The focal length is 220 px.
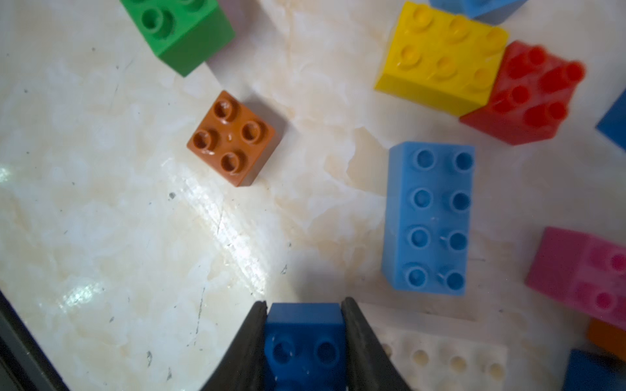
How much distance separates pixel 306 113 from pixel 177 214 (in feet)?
0.300

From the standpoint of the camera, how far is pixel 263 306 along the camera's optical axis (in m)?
0.089

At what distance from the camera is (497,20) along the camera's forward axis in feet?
0.369

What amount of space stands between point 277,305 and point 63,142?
154mm

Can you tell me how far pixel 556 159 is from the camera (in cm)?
11.6

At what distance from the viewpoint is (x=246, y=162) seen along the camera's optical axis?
105 millimetres

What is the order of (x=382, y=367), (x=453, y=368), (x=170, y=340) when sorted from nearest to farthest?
(x=382, y=367), (x=453, y=368), (x=170, y=340)

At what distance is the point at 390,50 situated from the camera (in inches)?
4.02

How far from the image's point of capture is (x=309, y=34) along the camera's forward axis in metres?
0.123

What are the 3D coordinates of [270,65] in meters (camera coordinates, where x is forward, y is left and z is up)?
(0.124, 0.020, 0.065)

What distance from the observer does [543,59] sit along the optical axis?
95 mm

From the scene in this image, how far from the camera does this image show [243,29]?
0.125 metres

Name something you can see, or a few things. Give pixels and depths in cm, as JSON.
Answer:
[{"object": "white brick", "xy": [446, 361], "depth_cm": 9.9}, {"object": "dark blue brick", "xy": [304, 333], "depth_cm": 8.3}]

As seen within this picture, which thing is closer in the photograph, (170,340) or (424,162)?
(424,162)

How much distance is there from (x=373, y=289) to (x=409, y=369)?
0.034 meters

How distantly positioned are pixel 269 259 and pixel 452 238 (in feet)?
0.300

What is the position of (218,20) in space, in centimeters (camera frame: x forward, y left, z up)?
(9.0, 3.6, 6.5)
